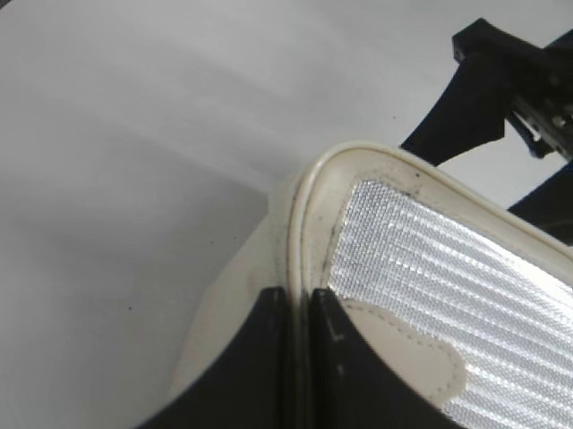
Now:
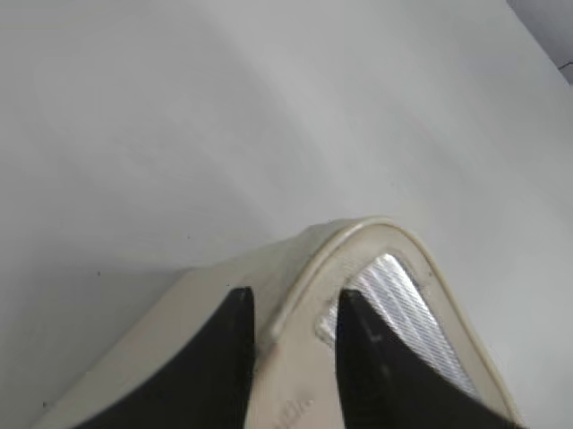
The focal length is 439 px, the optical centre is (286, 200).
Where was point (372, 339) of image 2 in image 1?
on the gripper
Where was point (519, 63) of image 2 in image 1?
out of view
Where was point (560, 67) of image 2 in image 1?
out of view
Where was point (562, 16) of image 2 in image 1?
out of view
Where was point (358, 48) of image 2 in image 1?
out of view
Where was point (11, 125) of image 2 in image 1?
out of view
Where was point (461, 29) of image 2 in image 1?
out of view
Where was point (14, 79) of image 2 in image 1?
out of view
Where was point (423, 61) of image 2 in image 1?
out of view
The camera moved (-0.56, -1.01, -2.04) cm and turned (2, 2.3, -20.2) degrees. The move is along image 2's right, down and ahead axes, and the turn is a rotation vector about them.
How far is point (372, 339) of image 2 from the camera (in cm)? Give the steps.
Same point in image 1: it moves with the camera, so can't triangulate
Depth ≈ 9.0 cm
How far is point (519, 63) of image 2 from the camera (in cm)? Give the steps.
Same point in image 1: out of view, so can't triangulate
Depth ≈ 53.8 cm
